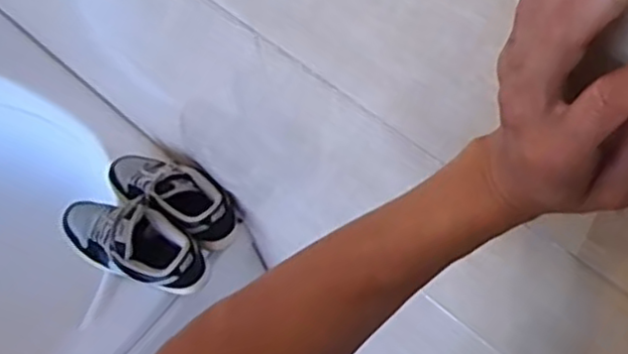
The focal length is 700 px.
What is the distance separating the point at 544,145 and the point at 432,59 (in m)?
0.147

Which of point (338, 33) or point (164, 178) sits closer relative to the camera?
point (338, 33)

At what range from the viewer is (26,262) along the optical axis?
2.004 metres

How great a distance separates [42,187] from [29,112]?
25.1 centimetres

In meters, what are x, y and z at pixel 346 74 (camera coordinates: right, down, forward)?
(0.027, -0.081, 0.565)

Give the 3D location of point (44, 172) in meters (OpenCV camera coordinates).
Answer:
(-0.684, -0.010, 1.919)

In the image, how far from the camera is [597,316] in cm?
146.7

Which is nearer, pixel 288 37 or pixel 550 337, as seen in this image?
pixel 288 37

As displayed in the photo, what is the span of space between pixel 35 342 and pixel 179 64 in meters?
0.953

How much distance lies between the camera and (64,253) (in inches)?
80.77

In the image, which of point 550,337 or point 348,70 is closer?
point 348,70

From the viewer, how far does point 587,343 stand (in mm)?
1468

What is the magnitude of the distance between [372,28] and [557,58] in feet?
0.670

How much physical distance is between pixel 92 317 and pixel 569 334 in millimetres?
970

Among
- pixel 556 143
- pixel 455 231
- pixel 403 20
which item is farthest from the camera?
pixel 403 20

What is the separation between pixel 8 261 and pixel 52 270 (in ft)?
0.361

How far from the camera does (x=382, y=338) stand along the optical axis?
1.560 metres

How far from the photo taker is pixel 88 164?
189.5 cm

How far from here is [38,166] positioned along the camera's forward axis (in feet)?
6.233

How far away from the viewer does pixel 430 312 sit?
1551 millimetres

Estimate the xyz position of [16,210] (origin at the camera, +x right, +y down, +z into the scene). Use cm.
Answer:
(-76.5, 9.1, 194.8)

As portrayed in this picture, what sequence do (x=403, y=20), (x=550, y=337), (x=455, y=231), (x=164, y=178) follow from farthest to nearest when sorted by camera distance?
(x=550, y=337) > (x=164, y=178) > (x=403, y=20) > (x=455, y=231)

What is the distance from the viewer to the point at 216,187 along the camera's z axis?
1184 mm
